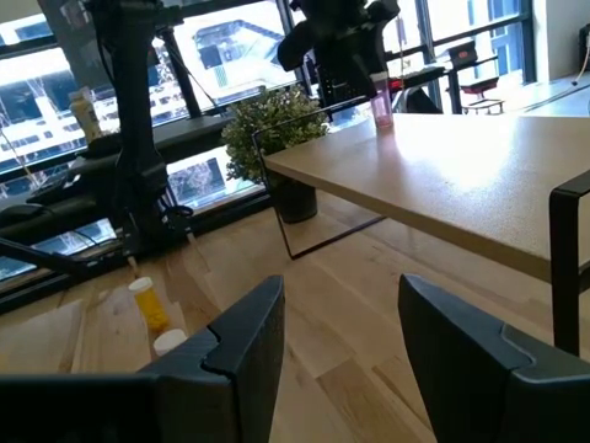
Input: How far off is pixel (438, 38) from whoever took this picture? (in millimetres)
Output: About 3290 millimetres.
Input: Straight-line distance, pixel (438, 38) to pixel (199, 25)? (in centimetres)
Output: About 195.0 centimetres.
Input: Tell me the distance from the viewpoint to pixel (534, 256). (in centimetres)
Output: About 16.9 centimetres.
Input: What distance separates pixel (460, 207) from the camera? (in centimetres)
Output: About 22.9 centimetres.
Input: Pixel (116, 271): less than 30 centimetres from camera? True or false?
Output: False.
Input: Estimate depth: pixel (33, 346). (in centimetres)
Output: About 53.3 centimetres.
